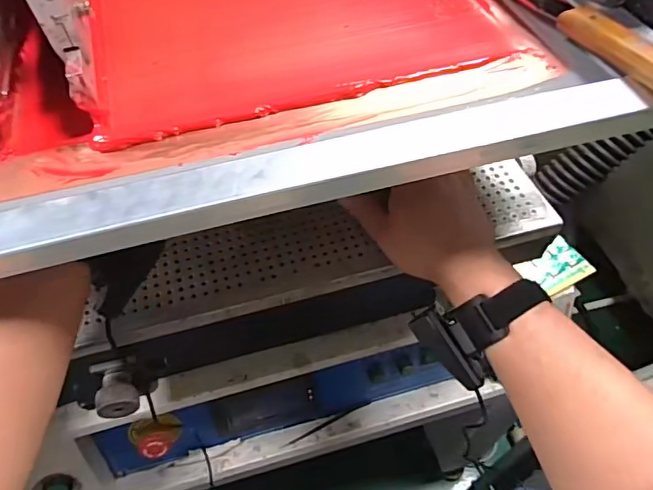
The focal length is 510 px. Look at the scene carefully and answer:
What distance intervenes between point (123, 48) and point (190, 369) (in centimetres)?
37.7

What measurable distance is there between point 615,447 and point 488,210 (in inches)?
8.80

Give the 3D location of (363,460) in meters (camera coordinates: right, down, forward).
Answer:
(0.081, 0.511, 1.253)

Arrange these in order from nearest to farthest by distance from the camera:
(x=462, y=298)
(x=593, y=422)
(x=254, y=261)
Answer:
1. (x=593, y=422)
2. (x=462, y=298)
3. (x=254, y=261)

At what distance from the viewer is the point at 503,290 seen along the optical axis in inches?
15.35

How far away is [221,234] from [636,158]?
1117 mm

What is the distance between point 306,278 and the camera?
444 millimetres

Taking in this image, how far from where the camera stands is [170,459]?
0.678 meters

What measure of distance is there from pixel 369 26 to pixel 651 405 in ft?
1.048

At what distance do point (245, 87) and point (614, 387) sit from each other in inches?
12.28

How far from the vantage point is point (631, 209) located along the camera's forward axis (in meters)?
1.286

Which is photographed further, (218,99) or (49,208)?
(218,99)

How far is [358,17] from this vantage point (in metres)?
0.392

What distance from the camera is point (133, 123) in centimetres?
31.6

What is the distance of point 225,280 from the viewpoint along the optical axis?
44.2 centimetres

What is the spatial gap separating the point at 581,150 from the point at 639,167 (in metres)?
0.451

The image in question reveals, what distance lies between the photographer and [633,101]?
1.014 feet

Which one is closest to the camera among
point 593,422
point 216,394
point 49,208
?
point 49,208

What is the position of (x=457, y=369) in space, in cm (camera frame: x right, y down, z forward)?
(10.4, 9.9, 42.7)

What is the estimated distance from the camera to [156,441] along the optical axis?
62.8 centimetres

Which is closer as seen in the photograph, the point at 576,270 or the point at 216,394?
the point at 216,394

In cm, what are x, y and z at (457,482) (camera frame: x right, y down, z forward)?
(29.9, 55.0, 124.5)
